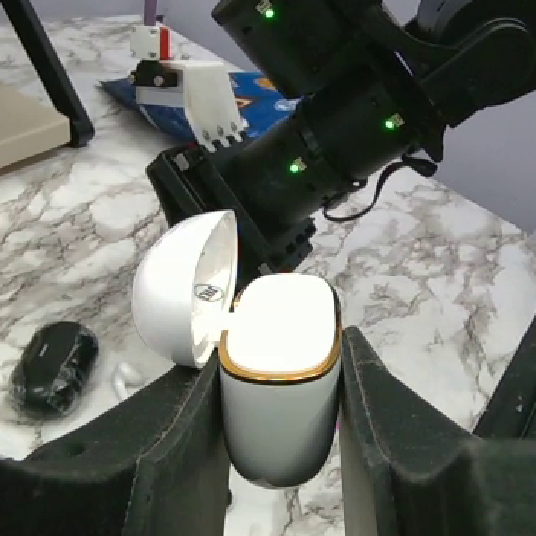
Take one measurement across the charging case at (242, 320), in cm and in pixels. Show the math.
Real size ≈ 5.1 cm
Endpoints: (174, 226), (330, 442)
Size in the image = √((330 − 174)² + (442 − 226)²) = 266 px
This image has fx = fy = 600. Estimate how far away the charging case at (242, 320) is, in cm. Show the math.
Distance from the camera = focal length × real size ÷ size in the image = 600 × 5.1 ÷ 266 = 11.5 cm
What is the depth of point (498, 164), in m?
0.766
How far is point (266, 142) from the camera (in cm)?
33.5
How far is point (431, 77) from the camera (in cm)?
27.9
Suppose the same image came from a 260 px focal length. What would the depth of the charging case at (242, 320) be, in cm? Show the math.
Distance from the camera = focal length × real size ÷ size in the image = 260 × 5.1 ÷ 266 = 5.0 cm
